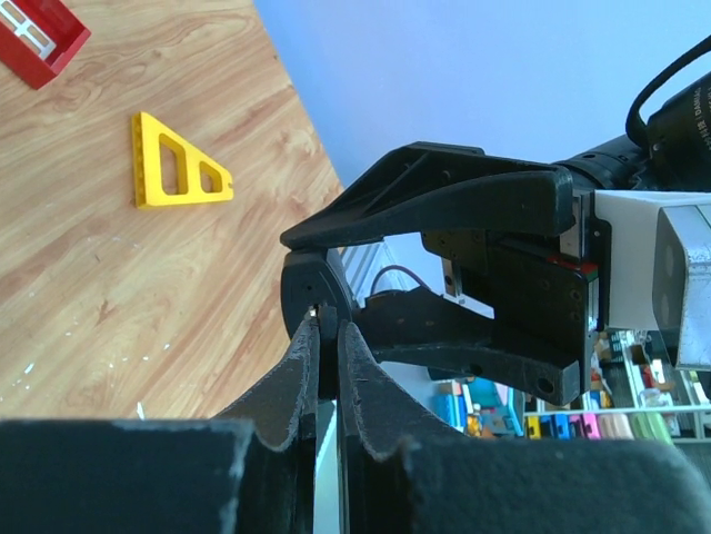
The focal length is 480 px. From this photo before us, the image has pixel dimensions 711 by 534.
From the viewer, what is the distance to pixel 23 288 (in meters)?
0.343

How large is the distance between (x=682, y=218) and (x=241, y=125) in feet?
1.847

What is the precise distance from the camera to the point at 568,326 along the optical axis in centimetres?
20.2

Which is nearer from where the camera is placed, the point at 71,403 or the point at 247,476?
the point at 247,476

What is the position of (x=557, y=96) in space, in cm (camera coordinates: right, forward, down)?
(30.1, 73.2, -25.5)

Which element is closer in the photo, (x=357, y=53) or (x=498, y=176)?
(x=498, y=176)

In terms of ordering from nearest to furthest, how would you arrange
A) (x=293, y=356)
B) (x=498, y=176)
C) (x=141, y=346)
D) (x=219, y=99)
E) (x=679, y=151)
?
(x=293, y=356), (x=498, y=176), (x=679, y=151), (x=141, y=346), (x=219, y=99)

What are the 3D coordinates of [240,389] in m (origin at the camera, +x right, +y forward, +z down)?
(-0.127, 0.523, 0.136)

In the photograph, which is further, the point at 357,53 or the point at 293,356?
the point at 357,53

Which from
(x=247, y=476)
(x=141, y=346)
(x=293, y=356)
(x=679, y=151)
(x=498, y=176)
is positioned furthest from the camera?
(x=141, y=346)

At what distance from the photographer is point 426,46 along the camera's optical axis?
2.411ft

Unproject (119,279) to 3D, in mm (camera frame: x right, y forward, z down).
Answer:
(-210, 416, 11)

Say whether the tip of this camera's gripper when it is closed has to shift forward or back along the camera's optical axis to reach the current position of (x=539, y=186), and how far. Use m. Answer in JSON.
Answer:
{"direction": "forward", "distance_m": 0.021}

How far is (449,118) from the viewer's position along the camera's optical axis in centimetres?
79.1

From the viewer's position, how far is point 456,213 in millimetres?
192

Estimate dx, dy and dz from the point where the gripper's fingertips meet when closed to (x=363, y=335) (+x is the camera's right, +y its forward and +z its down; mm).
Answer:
(12, 93, 15)

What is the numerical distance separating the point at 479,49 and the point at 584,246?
624mm

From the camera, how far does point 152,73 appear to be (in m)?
0.503

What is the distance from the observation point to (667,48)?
2.172 ft

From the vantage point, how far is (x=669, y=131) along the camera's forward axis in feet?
0.706

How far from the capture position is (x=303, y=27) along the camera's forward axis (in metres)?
0.758

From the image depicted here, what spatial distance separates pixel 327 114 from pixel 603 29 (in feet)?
1.398

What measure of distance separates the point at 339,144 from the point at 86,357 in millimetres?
597

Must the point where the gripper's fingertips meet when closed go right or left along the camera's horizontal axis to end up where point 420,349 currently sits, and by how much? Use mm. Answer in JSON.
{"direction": "right", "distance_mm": 39}

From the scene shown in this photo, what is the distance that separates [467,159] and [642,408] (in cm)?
474.1

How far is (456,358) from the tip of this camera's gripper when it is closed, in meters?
0.098

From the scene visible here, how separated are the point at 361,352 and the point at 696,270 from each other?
0.096m
